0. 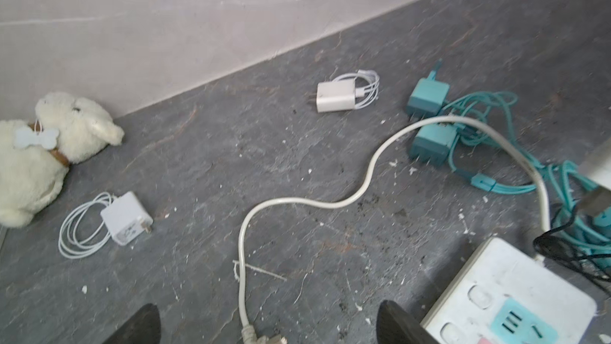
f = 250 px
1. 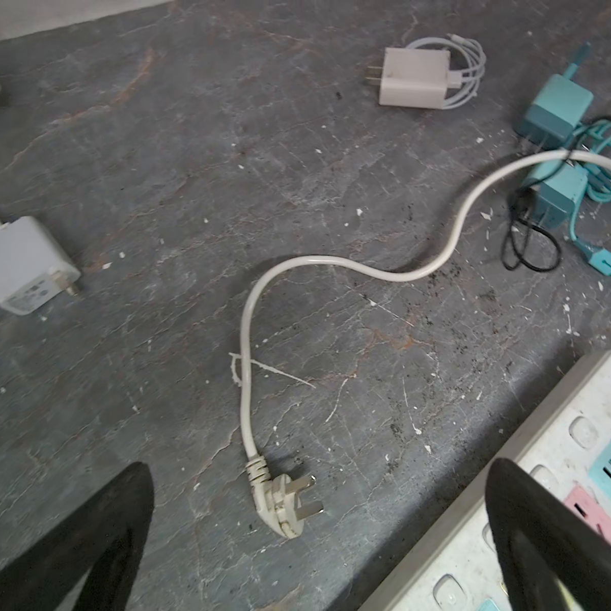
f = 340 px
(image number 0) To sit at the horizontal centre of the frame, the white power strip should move left.
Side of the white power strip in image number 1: right.
